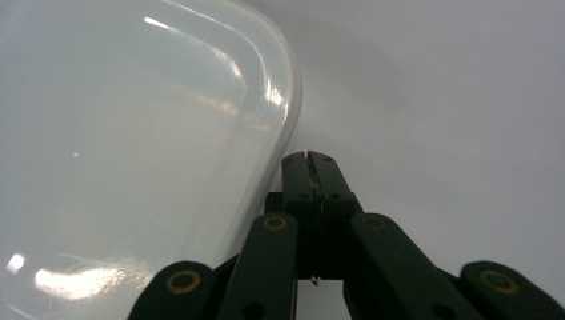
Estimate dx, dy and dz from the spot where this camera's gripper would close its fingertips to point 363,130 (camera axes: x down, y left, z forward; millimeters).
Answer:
(-22, -33, 38)

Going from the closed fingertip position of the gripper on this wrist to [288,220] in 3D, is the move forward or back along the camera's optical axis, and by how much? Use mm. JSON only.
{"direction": "back", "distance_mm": 39}

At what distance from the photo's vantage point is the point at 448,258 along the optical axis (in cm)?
14.1

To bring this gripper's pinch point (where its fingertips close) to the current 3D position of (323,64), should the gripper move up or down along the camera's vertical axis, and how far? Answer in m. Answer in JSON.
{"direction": "up", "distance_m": 0.058}

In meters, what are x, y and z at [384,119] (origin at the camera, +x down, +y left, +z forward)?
(-0.021, -0.053, 0.151)

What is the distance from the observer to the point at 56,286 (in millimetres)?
148

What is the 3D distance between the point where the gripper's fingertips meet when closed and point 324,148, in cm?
4.6

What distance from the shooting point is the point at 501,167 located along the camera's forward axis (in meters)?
0.14

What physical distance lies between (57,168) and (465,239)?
0.22 meters

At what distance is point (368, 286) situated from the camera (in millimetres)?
64

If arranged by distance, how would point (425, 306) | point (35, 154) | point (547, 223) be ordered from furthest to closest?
1. point (35, 154)
2. point (547, 223)
3. point (425, 306)

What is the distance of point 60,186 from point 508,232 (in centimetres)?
23.9

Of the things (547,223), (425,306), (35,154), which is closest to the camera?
(425,306)

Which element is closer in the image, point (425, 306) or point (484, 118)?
point (425, 306)

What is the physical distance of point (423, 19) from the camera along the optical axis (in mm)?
156

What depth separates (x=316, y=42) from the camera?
15.8 centimetres

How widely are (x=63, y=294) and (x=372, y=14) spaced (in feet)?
0.72

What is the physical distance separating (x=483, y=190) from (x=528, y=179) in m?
0.02

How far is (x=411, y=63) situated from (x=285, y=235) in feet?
0.42

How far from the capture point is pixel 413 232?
146mm

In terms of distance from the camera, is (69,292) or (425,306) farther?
(69,292)

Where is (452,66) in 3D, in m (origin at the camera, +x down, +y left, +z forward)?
(-0.050, -0.090, 0.152)

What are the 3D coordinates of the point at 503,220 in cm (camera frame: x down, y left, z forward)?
(3.0, -10.9, 14.1)

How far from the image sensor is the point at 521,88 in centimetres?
14.7

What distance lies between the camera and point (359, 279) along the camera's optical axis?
0.07 m

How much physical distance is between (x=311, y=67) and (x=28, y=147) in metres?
0.17

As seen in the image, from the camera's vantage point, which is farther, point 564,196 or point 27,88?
point 27,88
